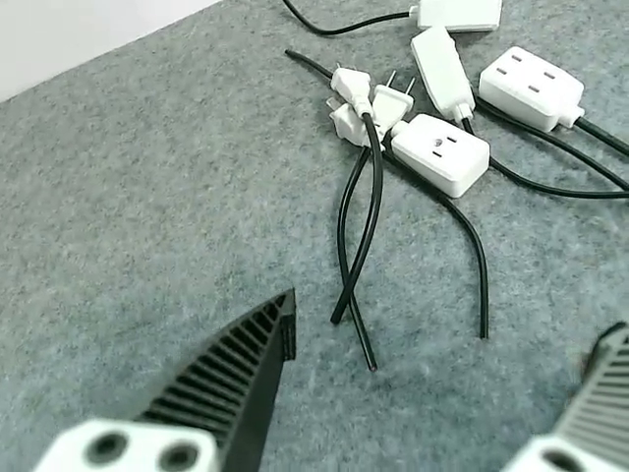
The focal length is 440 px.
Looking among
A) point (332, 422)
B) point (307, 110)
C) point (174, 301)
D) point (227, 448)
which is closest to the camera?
point (227, 448)

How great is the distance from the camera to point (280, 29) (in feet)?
1.029

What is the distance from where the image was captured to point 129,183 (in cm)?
29.5

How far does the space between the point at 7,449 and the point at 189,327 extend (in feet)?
0.404

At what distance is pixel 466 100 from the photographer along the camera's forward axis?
237 mm

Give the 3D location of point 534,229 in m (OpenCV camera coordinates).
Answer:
(0.103, -0.004, 0.208)

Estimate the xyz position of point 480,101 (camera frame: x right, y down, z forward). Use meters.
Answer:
(0.090, -0.074, 0.243)

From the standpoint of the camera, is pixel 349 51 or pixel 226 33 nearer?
pixel 349 51

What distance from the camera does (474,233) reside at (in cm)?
21.3

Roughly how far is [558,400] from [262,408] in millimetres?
137

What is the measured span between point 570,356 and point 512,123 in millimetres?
118

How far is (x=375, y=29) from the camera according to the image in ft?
0.943

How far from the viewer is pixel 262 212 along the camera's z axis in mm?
255

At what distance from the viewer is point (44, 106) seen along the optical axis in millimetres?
356

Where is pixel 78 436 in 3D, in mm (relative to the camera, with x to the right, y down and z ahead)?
(-38, 32, 72)

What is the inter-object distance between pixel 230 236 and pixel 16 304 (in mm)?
149

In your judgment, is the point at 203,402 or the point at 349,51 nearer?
the point at 203,402

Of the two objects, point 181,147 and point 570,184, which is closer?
point 570,184

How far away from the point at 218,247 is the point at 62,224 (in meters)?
0.122

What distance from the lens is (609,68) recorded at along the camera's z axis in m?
0.229

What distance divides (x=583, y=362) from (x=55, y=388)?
26.6cm

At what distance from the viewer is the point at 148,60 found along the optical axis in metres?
0.341

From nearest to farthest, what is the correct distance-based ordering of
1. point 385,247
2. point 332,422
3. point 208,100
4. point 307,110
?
1. point 332,422
2. point 385,247
3. point 307,110
4. point 208,100
